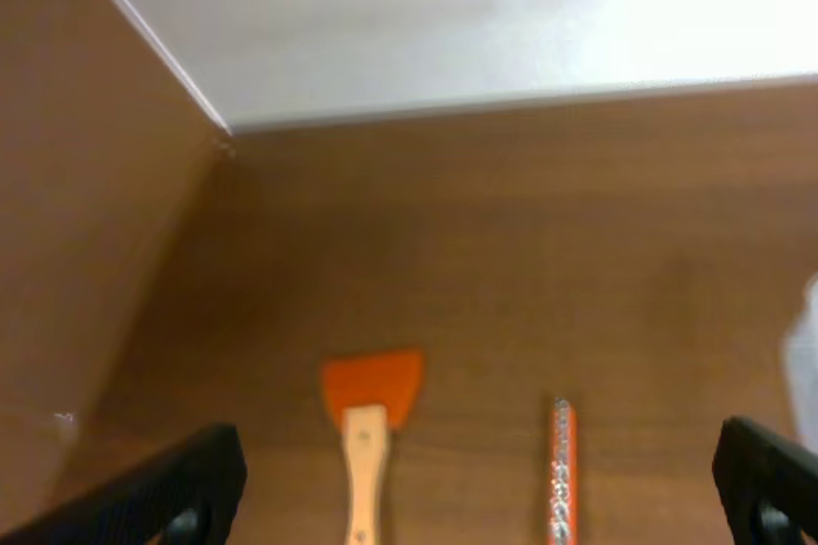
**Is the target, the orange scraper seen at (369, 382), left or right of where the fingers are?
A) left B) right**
A)

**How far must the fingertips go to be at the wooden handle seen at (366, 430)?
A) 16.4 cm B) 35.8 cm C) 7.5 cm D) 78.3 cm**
B)

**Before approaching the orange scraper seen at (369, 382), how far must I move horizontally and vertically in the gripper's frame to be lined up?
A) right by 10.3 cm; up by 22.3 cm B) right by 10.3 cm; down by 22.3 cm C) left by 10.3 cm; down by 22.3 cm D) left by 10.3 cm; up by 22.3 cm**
C)

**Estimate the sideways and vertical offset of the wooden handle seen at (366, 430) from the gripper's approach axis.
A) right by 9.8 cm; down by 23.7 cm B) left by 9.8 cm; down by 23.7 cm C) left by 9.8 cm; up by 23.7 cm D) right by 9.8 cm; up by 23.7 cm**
B)

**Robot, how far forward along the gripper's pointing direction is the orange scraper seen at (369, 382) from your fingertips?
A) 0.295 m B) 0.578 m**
A)

